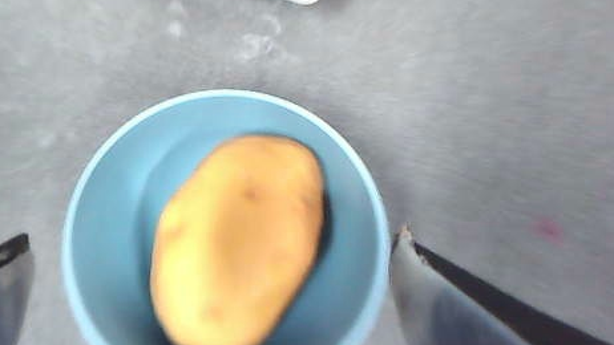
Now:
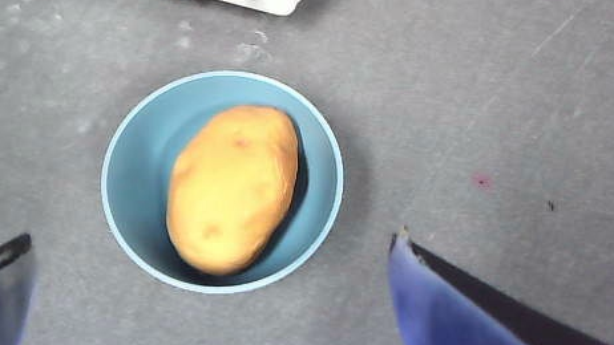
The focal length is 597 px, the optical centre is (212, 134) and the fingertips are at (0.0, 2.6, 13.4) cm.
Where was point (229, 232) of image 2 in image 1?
[234, 315]
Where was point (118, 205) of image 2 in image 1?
[88, 254]
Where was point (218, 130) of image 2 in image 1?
[221, 175]
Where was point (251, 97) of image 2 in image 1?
[265, 123]
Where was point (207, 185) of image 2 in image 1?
[207, 252]
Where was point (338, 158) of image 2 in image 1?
[378, 214]
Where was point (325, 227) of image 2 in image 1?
[361, 315]
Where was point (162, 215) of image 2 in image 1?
[145, 271]
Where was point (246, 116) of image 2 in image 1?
[259, 156]
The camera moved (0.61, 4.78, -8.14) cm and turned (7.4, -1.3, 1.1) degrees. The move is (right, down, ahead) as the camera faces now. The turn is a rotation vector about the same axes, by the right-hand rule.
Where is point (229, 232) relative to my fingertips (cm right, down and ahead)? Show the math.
Match in image 1: (234, 315)
Lens distortion: small
With the camera's turn undone = (234, 315) rotated by (-7.4, 1.3, -1.1) degrees = (253, 403)
Shift in y = 403 - 232 = 171 px
Pixels from centre = 403 - 134 = 269 px
Depth = (focal length × move down - pixels from centre × move ahead) / shift = (597 × 4.78 - 269 × (-8.14)) / 171 = (2853.66 - (-2189.66)) / 171 = 5043.32 / 171 = 29.5 cm
Right of the camera = (x - centre x) × depth / focal length = (229 - 212) × 29.5 / 597 = 0.8 cm
Down from the camera = (y - centre y) × depth / focal length = (232 - 134) × 29.5 / 597 = 4.8 cm
Offset = (right, down, depth) - fingertips = (0.8, 4.8, 29.5) - (0.0, 2.6, 13.4) = (0.8, 2.2, 16.1) cm
Would closing now pinch that exact spot? no
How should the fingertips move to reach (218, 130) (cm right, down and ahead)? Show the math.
Match in image 1: (221, 175)
Lens distortion: small
With the camera's turn undone = (221, 175) rotated by (-7.4, 1.3, -1.1) degrees = (236, 253)
Shift in y = 253 - 130 = 123 px
Pixels from centre = 253 - 134 = 119 px
Depth = (focal length × move down - pixels from centre × move ahead) / shift = (597 × 4.78 - 119 × (-8.14)) / 123 = (2853.66 - (-968.66)) / 123 = 3822.32 / 123 = 31.1 cm
Right of the camera = (x - centre x) × depth / focal length = (218 - 212) × 31.1 / 597 = 0.3 cm
Down from the camera = (y - centre y) × depth / focal length = (130 - 134) × 31.1 / 597 = -0.2 cm
Offset = (right, down, depth) - fingertips = (0.3, -0.2, 31.1) - (0.0, 2.6, 13.4) = (0.3, -2.8, 17.7) cm
Would closing now pinch that exact spot? no
